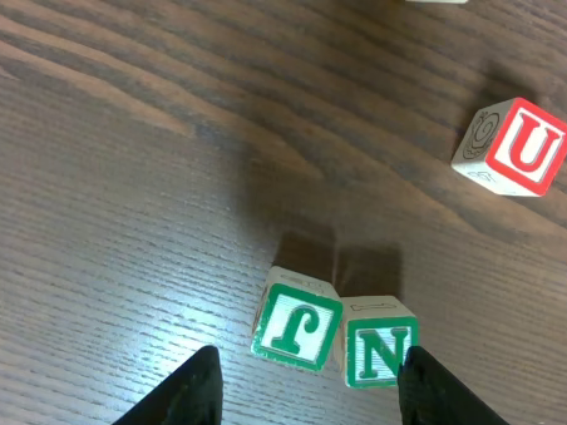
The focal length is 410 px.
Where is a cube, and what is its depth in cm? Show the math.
Position in the image: (297, 319)
Opposite edges: (284, 362), (310, 277)
Span in the image = sqrt((310 - 284)^2 + (362 - 277)^2) = 89 px
True span: about 3.5 cm
Depth = focal length * true span / span in the image = 410 * 3.5 / 89 = 16.1 cm
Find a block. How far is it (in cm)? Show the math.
Position in the image: (509, 157)
Opposite edges: (471, 125), (557, 171)
Span in the image = sqrt((557 - 471)^2 + (171 - 125)^2) = 98 px
True span: about 4.0 cm
Depth = focal length * true span / span in the image = 410 * 4.0 / 98 = 16.7 cm
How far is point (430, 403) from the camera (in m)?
0.075
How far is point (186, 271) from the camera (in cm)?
18.1
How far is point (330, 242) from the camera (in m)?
0.187
